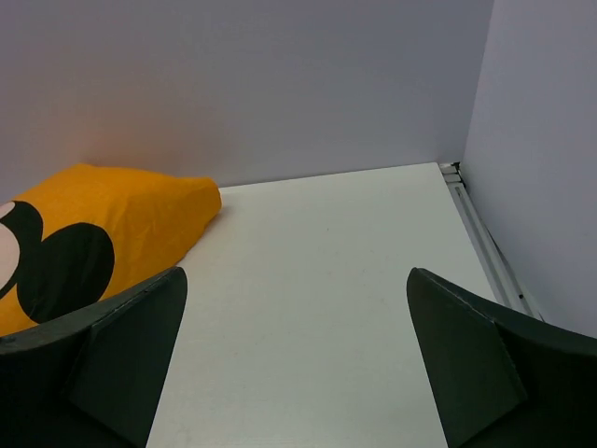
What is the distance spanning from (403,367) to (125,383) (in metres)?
0.49

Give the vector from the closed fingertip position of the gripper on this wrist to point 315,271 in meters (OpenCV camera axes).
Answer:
(0.037, 0.068, 0.508)

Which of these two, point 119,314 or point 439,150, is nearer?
point 119,314

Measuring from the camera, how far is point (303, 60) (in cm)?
65.4

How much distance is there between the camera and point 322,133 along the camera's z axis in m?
0.77

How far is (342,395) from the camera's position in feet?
1.66

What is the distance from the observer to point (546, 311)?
1.791ft

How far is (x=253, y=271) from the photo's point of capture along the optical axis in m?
0.68

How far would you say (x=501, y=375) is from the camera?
3.08 inches

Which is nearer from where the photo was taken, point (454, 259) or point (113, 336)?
point (113, 336)

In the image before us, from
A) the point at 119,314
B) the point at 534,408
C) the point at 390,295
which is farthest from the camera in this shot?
the point at 390,295

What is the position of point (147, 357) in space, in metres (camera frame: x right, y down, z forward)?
(-0.046, 0.041, 0.112)

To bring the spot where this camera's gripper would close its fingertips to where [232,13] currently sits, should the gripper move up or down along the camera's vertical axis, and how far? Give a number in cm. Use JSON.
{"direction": "up", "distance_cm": 36.5}

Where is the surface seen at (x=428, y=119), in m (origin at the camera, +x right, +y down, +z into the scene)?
(0.262, -0.206, 0.726)

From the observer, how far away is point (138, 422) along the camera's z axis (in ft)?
0.35

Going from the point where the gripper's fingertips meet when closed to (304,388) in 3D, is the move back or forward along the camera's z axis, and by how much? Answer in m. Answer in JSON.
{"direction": "forward", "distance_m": 0.372}

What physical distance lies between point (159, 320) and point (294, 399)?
17.68 inches

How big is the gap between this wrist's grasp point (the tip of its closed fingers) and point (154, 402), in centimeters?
6.6

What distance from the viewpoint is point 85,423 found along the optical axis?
8.0 centimetres

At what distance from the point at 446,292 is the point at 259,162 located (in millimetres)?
749

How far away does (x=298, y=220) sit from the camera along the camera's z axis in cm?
74.9

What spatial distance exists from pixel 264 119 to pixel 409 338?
19.40 inches

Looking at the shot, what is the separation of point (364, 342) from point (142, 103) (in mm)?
614

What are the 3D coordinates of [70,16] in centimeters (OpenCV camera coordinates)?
(-38.5, -35.1, 61.8)

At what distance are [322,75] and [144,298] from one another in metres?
0.64

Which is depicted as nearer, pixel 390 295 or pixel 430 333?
pixel 430 333

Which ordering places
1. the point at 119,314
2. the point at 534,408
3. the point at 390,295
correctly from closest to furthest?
the point at 534,408 → the point at 119,314 → the point at 390,295
